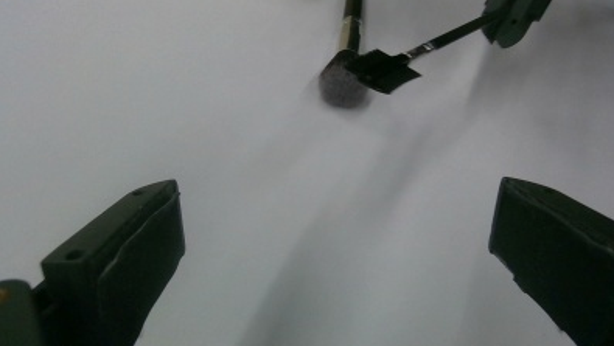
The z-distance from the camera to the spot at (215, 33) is 274 mm.
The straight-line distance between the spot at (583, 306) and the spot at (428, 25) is 274 mm.
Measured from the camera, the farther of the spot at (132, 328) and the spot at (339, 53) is the spot at (339, 53).
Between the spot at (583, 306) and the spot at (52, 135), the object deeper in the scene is the spot at (52, 135).
